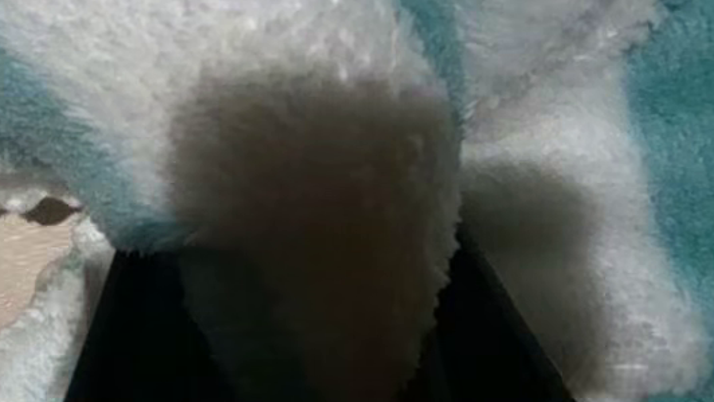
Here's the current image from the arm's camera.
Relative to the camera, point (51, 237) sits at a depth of 143 mm.
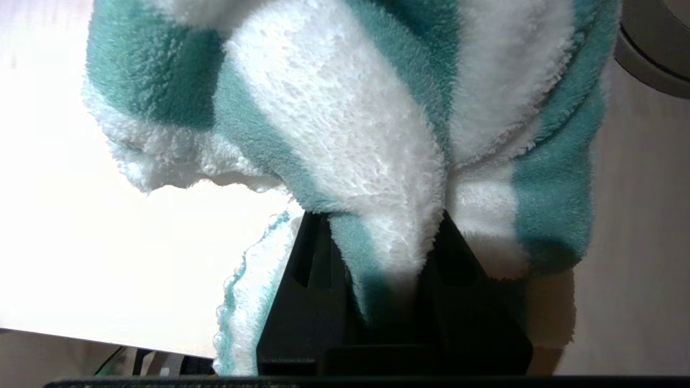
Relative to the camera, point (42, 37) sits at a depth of 323 mm.
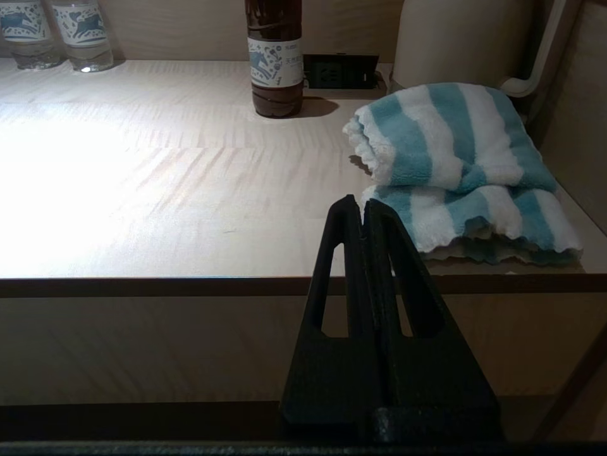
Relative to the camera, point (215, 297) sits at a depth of 304 mm.
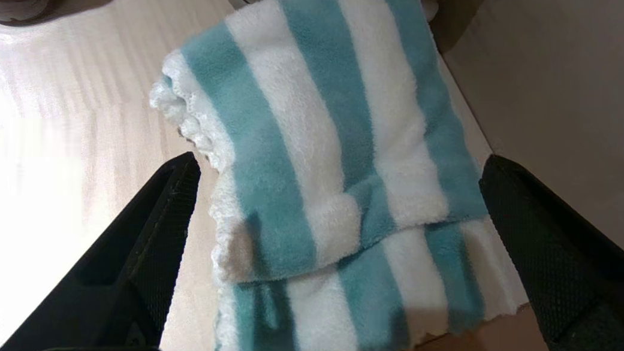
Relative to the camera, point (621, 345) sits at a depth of 65 mm.
